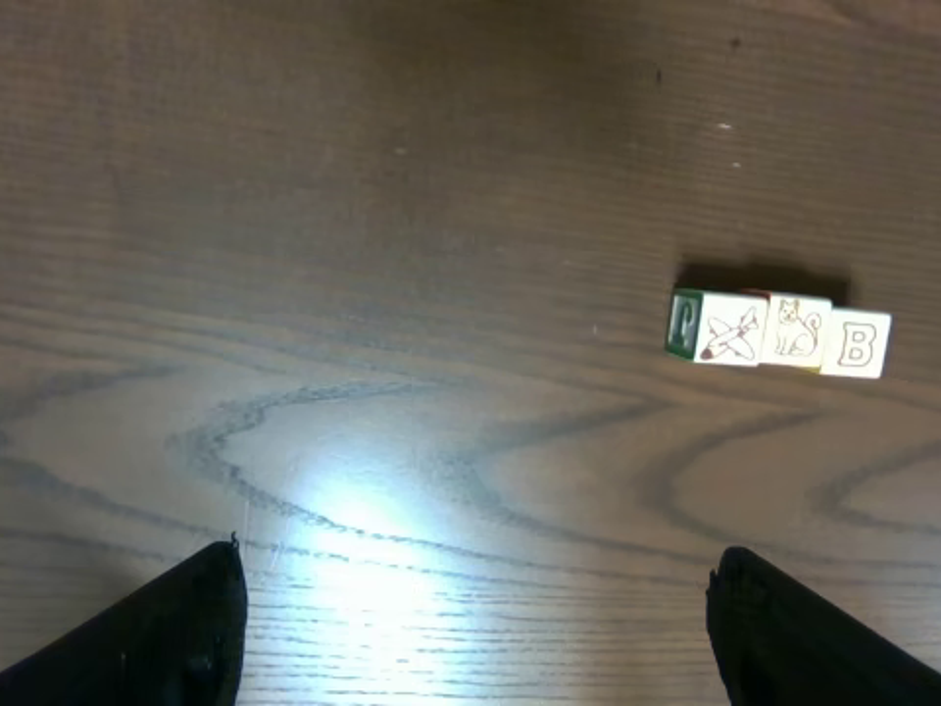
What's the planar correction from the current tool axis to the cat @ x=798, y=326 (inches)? Shift 5.4 in to the right and 1.4 in down.
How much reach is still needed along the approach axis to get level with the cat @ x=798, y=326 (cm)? It's 17.9 cm.
